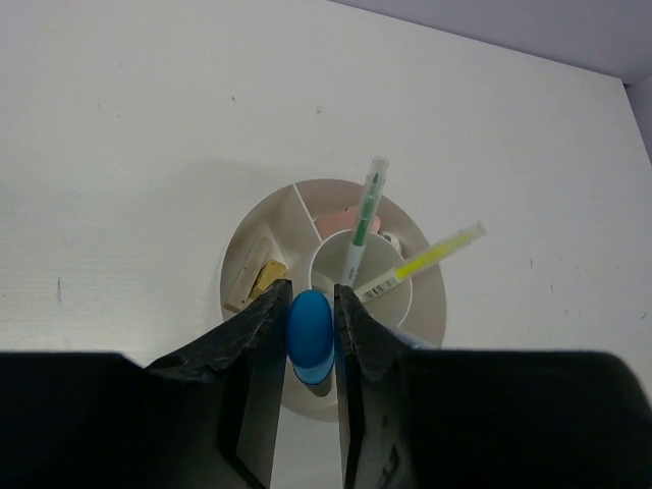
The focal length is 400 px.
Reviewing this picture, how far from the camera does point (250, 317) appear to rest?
0.108 meters

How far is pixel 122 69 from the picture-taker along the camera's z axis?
327 mm

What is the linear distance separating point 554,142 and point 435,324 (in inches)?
15.10

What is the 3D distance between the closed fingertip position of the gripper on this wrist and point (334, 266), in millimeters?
86

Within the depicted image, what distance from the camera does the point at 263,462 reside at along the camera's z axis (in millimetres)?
109

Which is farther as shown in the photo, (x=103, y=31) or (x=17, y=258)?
(x=103, y=31)

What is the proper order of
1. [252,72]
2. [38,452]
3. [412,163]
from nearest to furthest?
[38,452] < [252,72] < [412,163]

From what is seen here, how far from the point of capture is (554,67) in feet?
1.844

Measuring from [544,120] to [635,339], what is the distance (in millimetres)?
288

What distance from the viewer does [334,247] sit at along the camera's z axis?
0.733 feet

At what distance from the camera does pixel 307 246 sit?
9.98 inches

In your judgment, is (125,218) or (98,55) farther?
(98,55)

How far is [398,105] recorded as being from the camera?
43.0 cm

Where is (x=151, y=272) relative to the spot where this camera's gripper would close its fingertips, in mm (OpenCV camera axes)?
(-121, 1, 140)

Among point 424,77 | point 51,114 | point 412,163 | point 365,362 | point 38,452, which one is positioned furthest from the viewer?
point 424,77

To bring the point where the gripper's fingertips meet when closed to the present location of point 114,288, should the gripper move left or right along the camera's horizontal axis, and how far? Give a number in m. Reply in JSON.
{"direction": "left", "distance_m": 0.142}

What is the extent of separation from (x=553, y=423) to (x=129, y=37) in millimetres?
408

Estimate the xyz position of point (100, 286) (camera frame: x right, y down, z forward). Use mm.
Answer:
(-156, 27, 275)

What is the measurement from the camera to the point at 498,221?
0.433m

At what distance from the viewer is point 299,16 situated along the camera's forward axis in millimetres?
415

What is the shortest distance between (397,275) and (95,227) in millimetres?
216

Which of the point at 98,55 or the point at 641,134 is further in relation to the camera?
the point at 641,134

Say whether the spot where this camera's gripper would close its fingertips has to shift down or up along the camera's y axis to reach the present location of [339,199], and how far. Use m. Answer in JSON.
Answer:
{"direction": "up", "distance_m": 0.050}

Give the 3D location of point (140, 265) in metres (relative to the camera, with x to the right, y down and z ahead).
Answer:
(-0.135, 0.012, 0.288)

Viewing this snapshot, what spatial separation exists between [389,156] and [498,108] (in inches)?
7.42

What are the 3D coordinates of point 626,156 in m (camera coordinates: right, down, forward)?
(0.428, -0.131, 0.564)

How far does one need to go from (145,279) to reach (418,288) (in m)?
0.195
